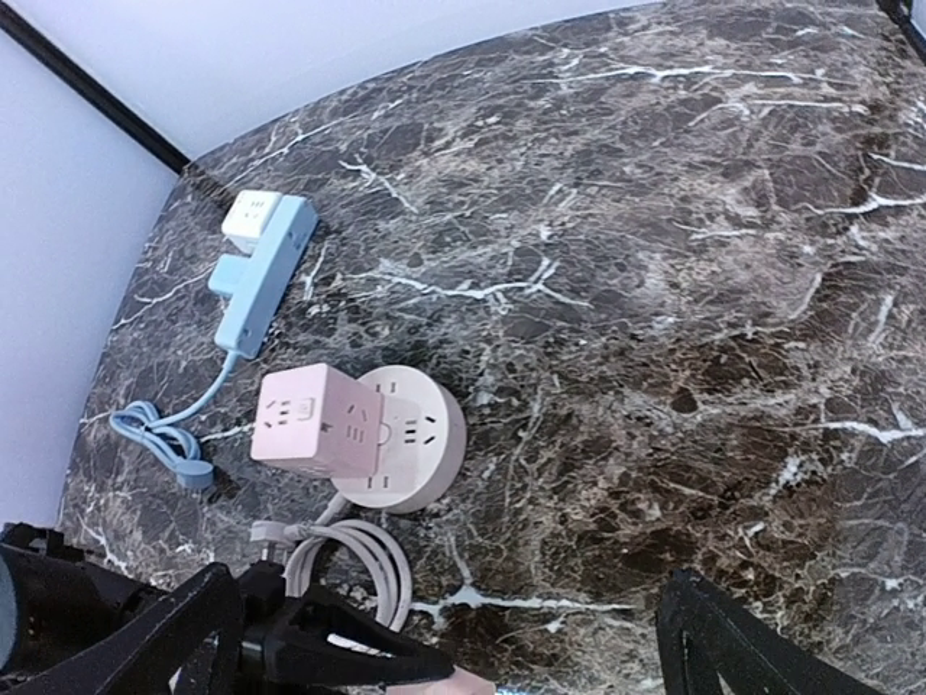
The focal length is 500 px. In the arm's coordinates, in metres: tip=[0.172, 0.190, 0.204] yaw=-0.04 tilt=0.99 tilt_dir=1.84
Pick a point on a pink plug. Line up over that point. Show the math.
Pink plug: at (316, 427)
Where the gripper would land: (600, 584)
Gap right in the image ≈ -0.139 m
Gap up in the image ≈ 0.091 m
Image right, in the arm's axes = (cos(yaw), sin(yaw)) = (cos(-0.04), sin(-0.04)) = (0.999, -0.040)
Image up, in the arm's axes = (-sin(yaw), cos(yaw)) = (0.040, 0.999)
Move = gap right × image right + gap up × image up = -0.139 × (0.999, -0.040) + 0.091 × (0.040, 0.999) = (-0.135, 0.096) m
New position = tip + move = (0.172, 0.190) + (-0.135, 0.096) = (0.037, 0.286) m
Length of the move = √((-0.135)² + 0.096²) = 0.166 m
Lined up already (within 0.02 m)? 0.166 ≥ 0.02, so no
